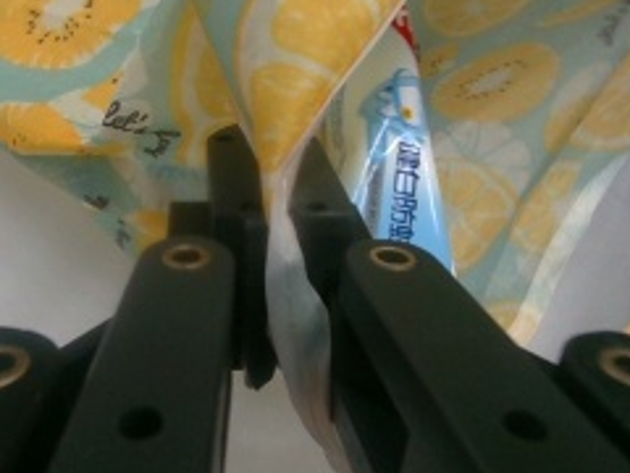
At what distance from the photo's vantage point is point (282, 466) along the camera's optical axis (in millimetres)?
202

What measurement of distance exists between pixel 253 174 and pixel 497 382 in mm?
56

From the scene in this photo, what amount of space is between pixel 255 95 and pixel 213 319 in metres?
0.044

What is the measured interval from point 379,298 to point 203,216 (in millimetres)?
39

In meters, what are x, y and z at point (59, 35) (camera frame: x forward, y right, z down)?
(0.189, -0.091, -0.072)

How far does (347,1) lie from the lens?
3.75 inches

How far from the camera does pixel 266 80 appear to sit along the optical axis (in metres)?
0.095

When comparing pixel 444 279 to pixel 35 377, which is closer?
pixel 35 377

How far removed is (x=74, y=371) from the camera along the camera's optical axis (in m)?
0.064

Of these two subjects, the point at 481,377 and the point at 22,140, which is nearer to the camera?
the point at 481,377

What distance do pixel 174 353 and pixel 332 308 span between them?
32 mm

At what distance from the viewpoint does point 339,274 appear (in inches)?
3.53

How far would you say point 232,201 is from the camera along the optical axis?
94mm

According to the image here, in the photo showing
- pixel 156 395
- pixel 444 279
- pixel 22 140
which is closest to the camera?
pixel 156 395

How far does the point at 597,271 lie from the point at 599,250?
0.041 feet

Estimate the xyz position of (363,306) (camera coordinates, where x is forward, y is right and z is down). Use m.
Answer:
(0.074, 0.006, 0.009)

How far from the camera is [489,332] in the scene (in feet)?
0.226

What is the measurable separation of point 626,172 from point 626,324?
8.9 centimetres

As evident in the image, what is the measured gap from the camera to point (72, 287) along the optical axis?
0.630ft

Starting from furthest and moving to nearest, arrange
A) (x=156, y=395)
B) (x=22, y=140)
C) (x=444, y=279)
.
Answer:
(x=22, y=140) > (x=444, y=279) > (x=156, y=395)

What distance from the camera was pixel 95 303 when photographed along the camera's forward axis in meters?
0.194

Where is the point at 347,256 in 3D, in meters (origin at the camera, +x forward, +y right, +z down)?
(0.082, 0.004, 0.003)

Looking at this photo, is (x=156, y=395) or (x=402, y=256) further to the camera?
(x=402, y=256)
